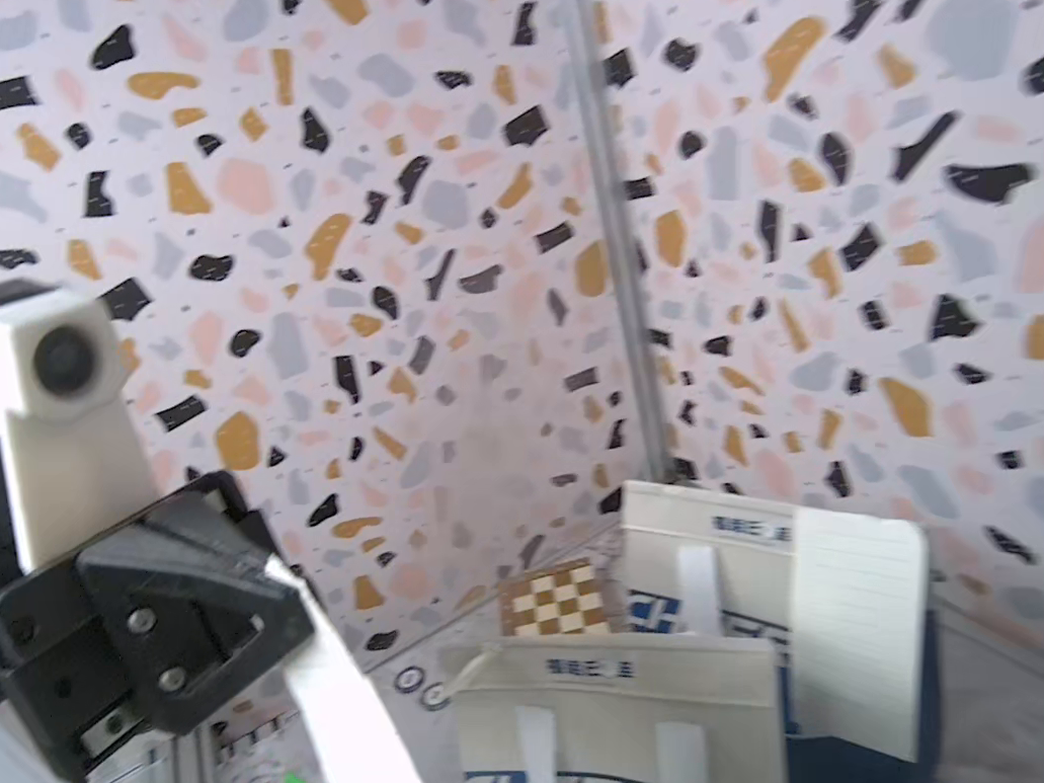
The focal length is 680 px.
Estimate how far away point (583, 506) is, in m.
1.019
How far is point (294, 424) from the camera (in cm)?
82.6
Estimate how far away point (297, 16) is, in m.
0.700
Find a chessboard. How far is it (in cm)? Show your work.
Pixel: (551, 603)
Edges: (500, 598), (600, 595)
Size in pixels = √((600 - 500)² + (598 - 595)²) = 100 px
Actual size ≈ 12.3 cm
Distance from the camera = focal length · actual size / size in pixels = 680 · 12.3 / 100 = 83.6 cm
